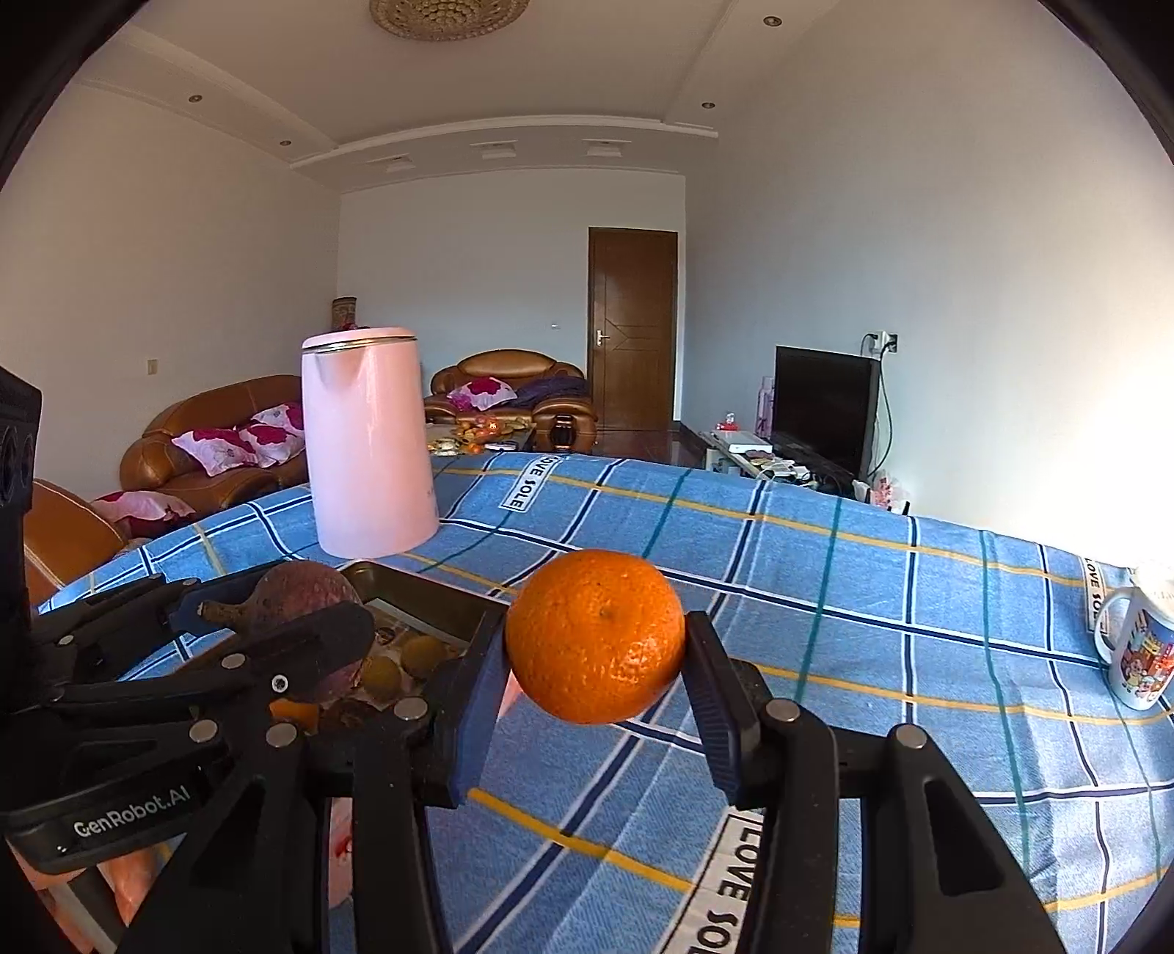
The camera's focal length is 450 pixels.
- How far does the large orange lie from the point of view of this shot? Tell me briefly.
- I'd say 102 millimeters.
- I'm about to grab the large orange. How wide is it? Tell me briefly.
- I'd say 44 millimeters.
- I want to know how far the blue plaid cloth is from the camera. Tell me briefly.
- Its depth is about 157 millimeters.
